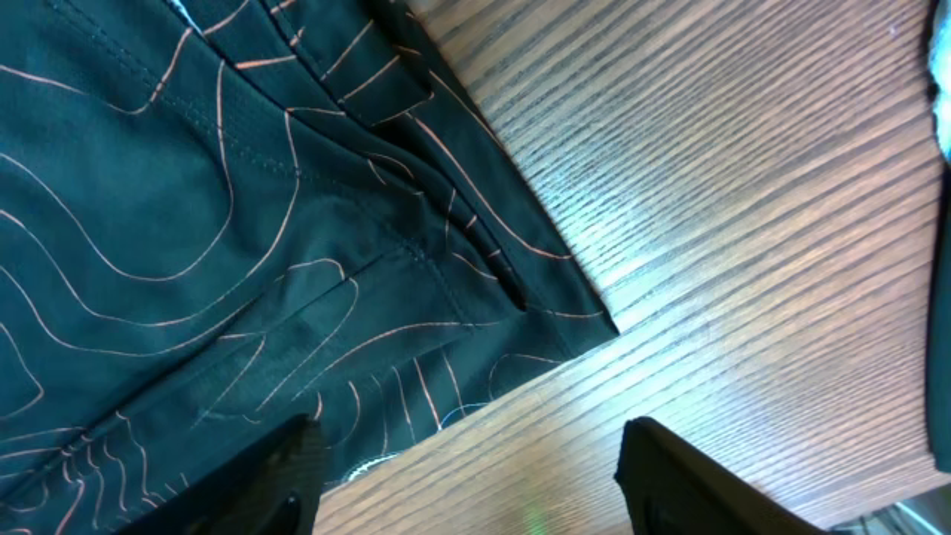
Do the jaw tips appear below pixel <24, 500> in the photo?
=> No.
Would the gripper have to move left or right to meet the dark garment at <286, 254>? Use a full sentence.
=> To grasp the dark garment at <286, 254>, the jaws have to slide left.
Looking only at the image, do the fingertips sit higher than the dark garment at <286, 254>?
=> No.
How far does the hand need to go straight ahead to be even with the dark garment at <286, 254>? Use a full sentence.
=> In the pointing direction, the distance still to close between the jaws and the dark garment at <286, 254> is 2.6 inches.
